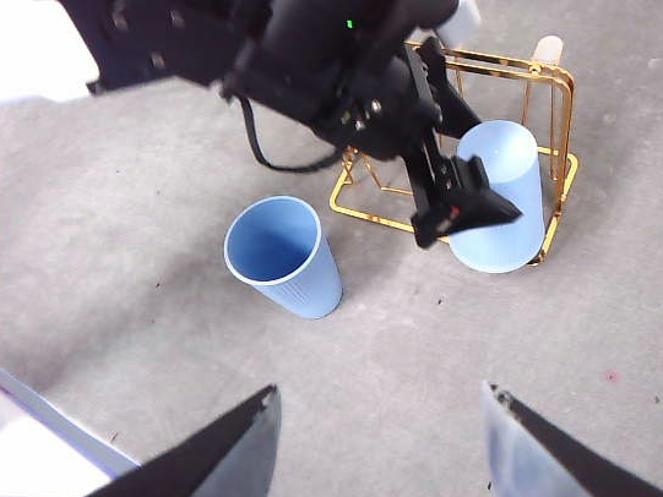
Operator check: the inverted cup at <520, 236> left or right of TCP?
right
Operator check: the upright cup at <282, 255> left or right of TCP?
left
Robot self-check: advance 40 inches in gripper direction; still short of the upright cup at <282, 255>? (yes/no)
no
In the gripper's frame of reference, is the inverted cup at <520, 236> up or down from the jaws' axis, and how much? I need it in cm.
down 4.3 centimeters
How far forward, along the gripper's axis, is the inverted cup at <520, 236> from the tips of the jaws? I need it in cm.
31.1 centimeters
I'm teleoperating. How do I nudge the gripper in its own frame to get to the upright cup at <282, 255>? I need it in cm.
left 10.2 centimeters, then down 8.4 centimeters, then forward 39.3 centimeters
